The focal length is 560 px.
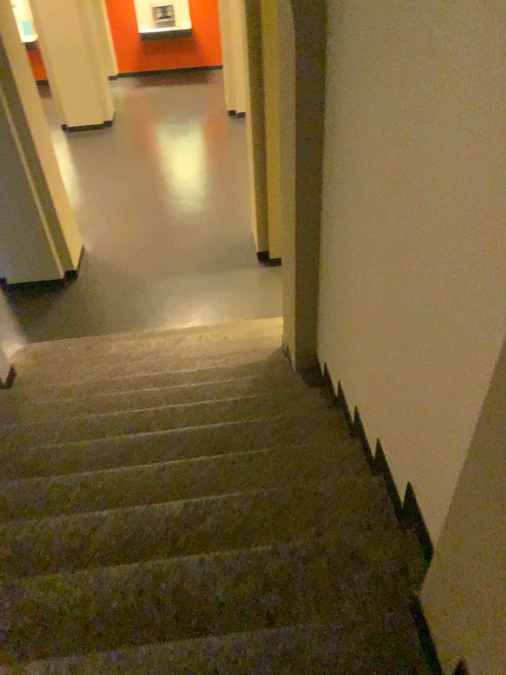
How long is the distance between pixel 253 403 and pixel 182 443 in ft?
1.75

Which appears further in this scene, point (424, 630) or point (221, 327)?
point (221, 327)

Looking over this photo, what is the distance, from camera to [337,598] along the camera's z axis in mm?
1538

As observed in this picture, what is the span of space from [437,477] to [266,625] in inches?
23.7

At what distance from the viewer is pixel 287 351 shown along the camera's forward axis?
3.42 metres

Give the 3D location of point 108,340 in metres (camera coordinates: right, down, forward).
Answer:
(-1.24, 0.09, 4.81)

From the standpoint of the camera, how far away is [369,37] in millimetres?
1608

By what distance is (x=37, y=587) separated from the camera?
5.43ft

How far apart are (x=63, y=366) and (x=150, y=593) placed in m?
2.77

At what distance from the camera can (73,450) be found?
103 inches

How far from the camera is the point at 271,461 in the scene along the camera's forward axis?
2316mm

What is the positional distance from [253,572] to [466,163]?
4.06ft

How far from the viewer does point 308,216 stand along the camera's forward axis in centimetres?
269

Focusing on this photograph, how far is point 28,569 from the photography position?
180 cm

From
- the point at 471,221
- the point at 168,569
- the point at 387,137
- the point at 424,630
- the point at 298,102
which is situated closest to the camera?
the point at 471,221

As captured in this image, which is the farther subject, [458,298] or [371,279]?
[371,279]

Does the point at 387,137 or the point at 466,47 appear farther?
the point at 387,137

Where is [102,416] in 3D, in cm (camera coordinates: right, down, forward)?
(-81, 47, 302)

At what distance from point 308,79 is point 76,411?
2.10m

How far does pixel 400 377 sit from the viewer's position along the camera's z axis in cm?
166

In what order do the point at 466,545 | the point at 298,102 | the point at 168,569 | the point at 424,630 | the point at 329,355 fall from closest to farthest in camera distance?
the point at 466,545, the point at 424,630, the point at 168,569, the point at 298,102, the point at 329,355

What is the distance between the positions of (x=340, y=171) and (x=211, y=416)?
1.42 metres

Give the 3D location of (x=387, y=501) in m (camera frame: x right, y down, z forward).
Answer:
(0.48, 0.60, 1.96)
